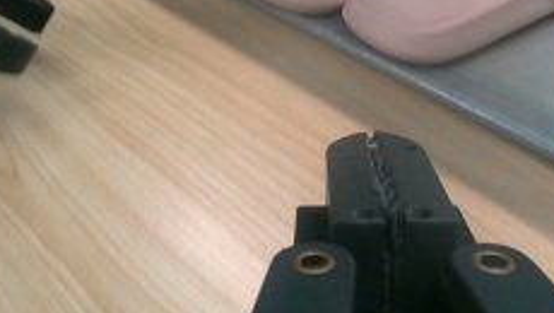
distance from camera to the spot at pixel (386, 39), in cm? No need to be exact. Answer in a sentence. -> From the lens, the spot at pixel (386, 39) is about 32 centimeters away.
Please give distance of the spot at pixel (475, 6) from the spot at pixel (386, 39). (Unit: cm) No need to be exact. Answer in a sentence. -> The 3D distance between the spot at pixel (475, 6) and the spot at pixel (386, 39) comes to 6 centimeters.
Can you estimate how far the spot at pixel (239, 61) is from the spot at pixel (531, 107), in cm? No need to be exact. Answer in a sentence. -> Measured point to point, the spot at pixel (531, 107) and the spot at pixel (239, 61) are 19 centimeters apart.
